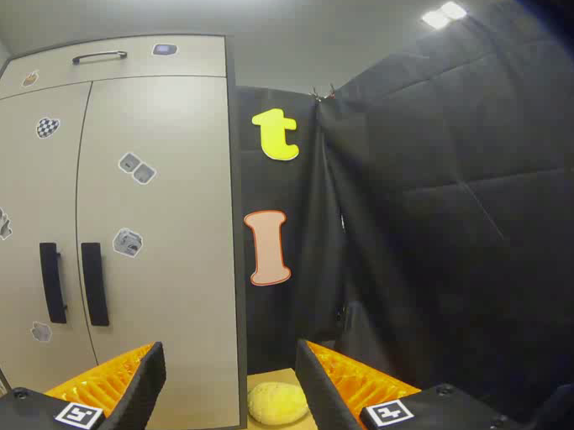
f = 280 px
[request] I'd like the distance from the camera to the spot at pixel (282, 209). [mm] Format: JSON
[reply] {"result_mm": 1182}
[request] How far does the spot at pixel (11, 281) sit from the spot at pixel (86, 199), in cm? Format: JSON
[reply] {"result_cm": 22.5}
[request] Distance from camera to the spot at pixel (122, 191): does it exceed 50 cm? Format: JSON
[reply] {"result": false}
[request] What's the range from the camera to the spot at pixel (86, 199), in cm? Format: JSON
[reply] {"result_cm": 33.1}
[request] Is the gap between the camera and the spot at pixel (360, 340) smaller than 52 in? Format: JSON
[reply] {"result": true}
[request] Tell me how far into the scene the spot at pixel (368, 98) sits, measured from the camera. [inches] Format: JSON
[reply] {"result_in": 28.7}
